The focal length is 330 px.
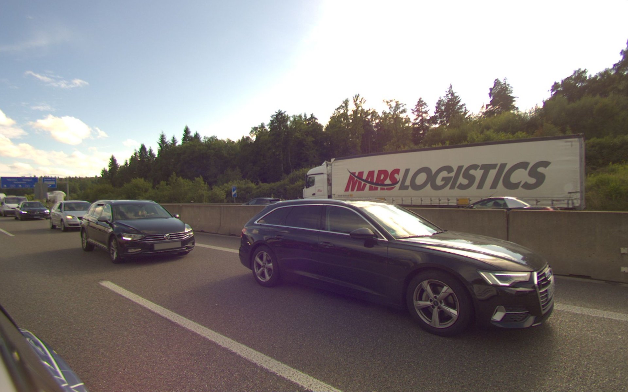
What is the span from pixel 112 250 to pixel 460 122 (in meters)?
66.4

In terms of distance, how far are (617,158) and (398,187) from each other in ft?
31.4

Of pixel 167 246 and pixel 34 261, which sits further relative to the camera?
pixel 34 261

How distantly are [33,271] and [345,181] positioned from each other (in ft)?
57.5

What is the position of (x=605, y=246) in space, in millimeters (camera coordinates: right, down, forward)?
(5182, 875, 5710)

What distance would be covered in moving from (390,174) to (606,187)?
975cm

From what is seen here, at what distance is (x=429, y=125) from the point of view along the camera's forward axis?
206 ft

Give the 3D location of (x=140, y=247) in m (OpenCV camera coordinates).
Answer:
(-3.77, 1.13, 7.29)

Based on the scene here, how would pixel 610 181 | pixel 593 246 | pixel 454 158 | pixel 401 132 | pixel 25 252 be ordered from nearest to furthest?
pixel 593 246 → pixel 25 252 → pixel 610 181 → pixel 454 158 → pixel 401 132

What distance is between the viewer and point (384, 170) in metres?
20.2

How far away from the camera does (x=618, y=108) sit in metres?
41.5

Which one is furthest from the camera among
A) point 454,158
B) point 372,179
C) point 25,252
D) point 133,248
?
point 372,179

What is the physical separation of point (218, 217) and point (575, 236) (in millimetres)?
11753

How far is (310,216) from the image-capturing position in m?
5.28

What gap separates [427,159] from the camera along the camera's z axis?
1840 cm

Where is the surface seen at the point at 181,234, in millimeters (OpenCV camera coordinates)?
(-3091, 935, 7865)

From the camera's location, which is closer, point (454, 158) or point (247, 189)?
point (454, 158)

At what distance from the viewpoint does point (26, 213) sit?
25098 millimetres

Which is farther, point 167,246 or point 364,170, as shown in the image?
point 364,170

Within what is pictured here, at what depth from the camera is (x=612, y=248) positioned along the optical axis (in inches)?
223

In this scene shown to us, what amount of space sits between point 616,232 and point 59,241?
1595cm

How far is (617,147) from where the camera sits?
13.2 m

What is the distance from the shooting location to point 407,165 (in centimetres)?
1917
